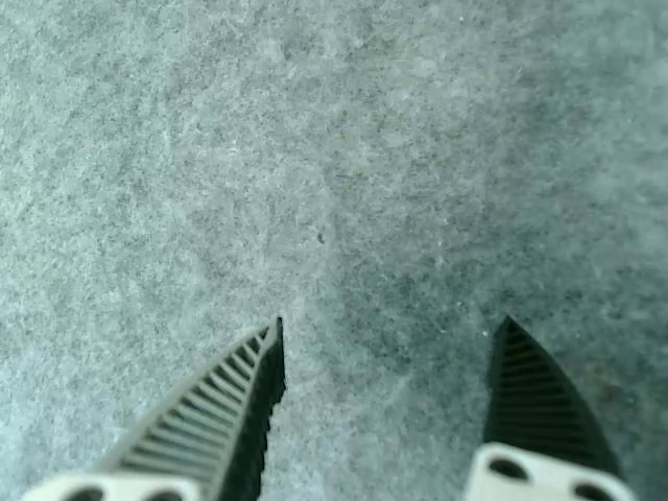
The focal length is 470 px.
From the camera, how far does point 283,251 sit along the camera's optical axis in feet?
0.540

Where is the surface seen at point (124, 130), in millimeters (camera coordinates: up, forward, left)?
(51, 200, 88)

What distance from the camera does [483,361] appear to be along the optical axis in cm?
13.6

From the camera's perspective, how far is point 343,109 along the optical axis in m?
0.165

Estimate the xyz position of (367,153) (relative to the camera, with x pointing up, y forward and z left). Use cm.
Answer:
(3.3, 15.9, -1.2)

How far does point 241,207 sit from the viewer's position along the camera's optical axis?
0.174 meters

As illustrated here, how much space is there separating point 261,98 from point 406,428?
12.6 centimetres

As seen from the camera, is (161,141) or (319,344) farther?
(161,141)

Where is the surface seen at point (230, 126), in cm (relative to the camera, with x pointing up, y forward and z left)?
(4.8, 18.1, 4.0)

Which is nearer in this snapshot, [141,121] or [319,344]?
[319,344]

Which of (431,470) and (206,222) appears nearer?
(431,470)

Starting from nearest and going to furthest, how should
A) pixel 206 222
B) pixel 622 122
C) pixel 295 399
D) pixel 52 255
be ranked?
1. pixel 622 122
2. pixel 295 399
3. pixel 206 222
4. pixel 52 255

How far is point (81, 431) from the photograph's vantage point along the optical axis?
185mm

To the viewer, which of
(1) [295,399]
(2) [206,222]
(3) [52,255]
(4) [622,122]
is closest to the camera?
(4) [622,122]

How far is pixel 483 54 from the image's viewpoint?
151mm

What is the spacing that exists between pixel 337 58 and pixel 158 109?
0.260 ft

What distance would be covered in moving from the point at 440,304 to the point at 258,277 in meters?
0.064

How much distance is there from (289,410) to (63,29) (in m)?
0.208

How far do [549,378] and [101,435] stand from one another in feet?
0.537

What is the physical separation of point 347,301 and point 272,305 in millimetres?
27

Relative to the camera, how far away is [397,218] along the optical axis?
0.152 metres

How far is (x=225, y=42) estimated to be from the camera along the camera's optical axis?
189mm

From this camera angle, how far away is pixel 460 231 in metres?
0.144
